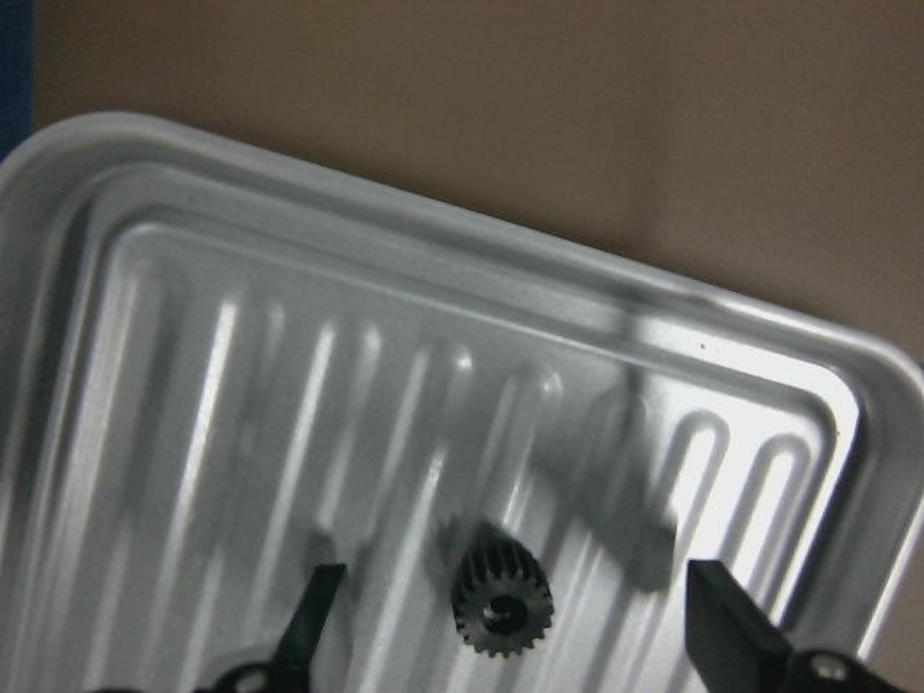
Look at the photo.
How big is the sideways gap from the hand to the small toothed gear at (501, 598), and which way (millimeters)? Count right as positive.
-4
